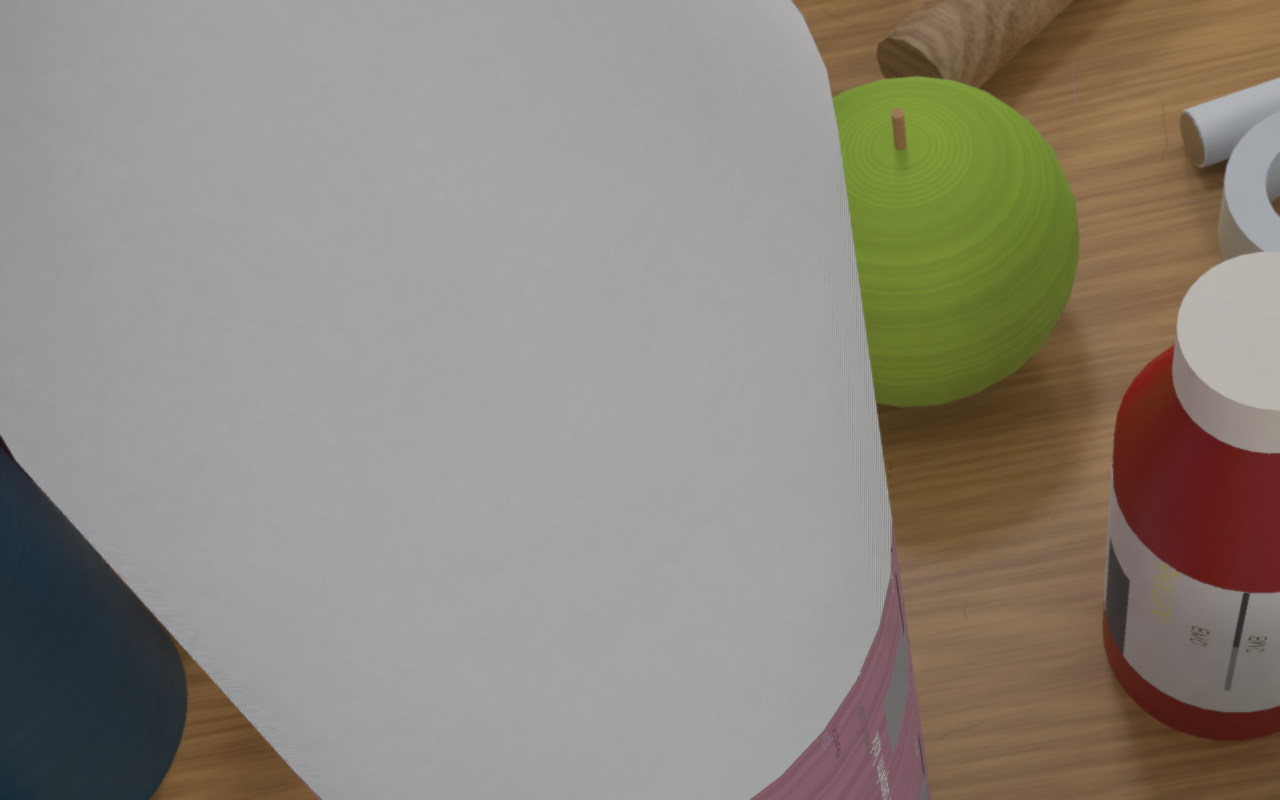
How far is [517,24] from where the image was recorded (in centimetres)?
14.7

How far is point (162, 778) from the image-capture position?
1.365ft

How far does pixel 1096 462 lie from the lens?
41.7cm

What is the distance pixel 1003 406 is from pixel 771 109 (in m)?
0.269

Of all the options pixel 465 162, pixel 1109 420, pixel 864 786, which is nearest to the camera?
pixel 465 162

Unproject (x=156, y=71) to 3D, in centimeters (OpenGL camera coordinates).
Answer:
(-3.6, 2.4, -14.1)

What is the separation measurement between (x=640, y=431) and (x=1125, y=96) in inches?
13.35

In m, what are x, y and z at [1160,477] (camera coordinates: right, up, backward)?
(0.087, -0.013, -0.318)

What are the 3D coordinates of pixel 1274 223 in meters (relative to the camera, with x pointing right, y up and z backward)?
(0.140, 0.039, -0.419)

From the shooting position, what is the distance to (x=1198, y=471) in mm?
311

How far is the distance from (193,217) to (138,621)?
27.8 centimetres

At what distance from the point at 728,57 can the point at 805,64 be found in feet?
0.051

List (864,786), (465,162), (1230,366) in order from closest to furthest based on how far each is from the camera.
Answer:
(465,162) → (864,786) → (1230,366)

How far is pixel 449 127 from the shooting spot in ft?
0.478

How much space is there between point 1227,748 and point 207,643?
0.832 ft

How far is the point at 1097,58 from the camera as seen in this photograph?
0.477m

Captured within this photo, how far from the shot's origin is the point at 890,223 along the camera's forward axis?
0.383m

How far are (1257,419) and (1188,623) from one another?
0.060 m

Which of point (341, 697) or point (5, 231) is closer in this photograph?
point (5, 231)

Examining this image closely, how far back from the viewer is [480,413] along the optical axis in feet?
0.511

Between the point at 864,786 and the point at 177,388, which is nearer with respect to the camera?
the point at 177,388

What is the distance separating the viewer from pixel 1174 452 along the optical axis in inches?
12.37
